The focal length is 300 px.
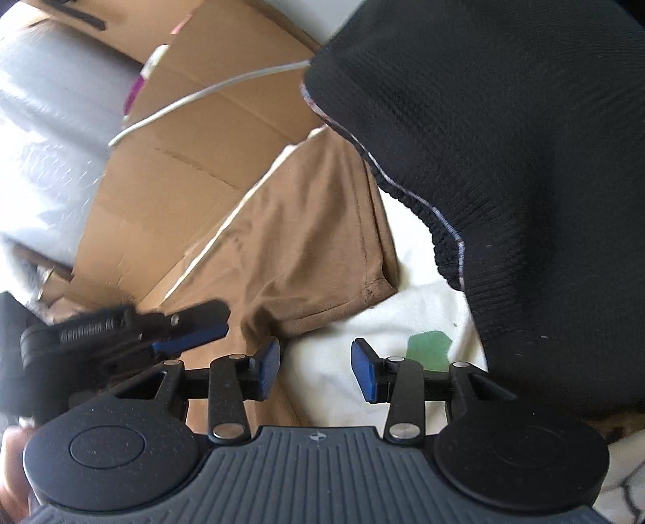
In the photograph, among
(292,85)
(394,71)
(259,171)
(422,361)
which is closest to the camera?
(394,71)

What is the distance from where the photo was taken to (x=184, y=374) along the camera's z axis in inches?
3.31

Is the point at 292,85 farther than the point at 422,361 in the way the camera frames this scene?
Yes

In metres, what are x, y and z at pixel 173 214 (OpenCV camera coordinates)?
(-0.247, -0.104, 0.470)

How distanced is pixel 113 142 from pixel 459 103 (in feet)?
1.418

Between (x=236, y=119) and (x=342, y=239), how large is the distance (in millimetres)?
229

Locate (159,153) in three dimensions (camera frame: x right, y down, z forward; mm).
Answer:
(-223, -172, 358)

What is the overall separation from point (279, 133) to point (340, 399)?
314 millimetres

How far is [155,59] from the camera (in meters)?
0.294

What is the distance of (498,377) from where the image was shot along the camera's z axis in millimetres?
91

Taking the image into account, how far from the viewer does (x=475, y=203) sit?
0.083m

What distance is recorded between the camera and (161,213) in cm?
46.6

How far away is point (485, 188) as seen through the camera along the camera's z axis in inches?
3.11

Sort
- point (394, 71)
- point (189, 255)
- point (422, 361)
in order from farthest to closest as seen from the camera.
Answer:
point (189, 255)
point (422, 361)
point (394, 71)

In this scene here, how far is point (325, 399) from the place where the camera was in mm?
184

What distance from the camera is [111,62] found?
0.443 m

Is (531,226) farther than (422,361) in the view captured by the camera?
No

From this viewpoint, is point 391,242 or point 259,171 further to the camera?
point 259,171

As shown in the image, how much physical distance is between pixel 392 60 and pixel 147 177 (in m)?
0.428

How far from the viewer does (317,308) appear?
0.208 m

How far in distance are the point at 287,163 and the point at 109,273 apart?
0.601m

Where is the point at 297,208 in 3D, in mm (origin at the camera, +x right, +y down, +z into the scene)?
(-18, -60, 267)

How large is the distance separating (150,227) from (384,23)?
52.6 cm
